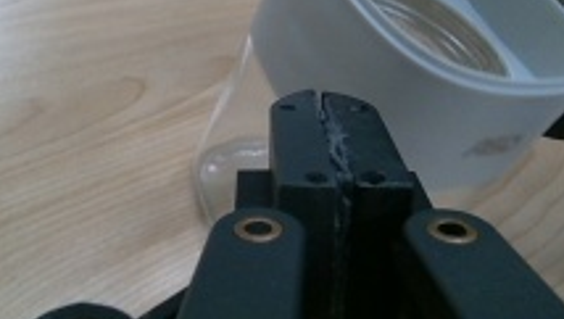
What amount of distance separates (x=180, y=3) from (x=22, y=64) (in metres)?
0.087

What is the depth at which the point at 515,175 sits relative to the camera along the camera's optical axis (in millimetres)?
283

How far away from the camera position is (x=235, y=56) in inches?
10.26

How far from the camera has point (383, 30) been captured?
0.345ft

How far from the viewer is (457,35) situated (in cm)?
17.2

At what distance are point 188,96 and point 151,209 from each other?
0.059 m

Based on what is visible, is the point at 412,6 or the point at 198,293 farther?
the point at 412,6

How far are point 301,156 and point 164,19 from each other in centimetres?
18.9

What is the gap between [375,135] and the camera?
0.095 m

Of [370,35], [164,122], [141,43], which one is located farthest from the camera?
[141,43]

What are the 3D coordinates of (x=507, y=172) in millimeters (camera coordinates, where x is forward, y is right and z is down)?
(281, 109, 6)

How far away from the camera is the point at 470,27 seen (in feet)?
0.566

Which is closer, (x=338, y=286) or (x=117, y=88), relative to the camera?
(x=338, y=286)

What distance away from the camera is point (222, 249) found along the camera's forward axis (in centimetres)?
7.2

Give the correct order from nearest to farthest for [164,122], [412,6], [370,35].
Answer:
1. [370,35]
2. [412,6]
3. [164,122]

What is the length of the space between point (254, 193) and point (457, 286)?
38 millimetres

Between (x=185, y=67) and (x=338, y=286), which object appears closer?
(x=338, y=286)

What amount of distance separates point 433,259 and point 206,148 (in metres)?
0.153

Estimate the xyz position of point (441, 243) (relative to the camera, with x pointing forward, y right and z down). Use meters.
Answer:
(0.073, 0.020, 0.011)

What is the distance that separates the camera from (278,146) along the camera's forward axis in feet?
0.307

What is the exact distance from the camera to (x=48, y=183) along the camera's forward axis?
0.597 feet

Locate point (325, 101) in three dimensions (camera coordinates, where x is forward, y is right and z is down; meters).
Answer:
(0.111, 0.008, -0.011)

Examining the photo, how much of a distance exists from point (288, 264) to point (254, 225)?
0.010m
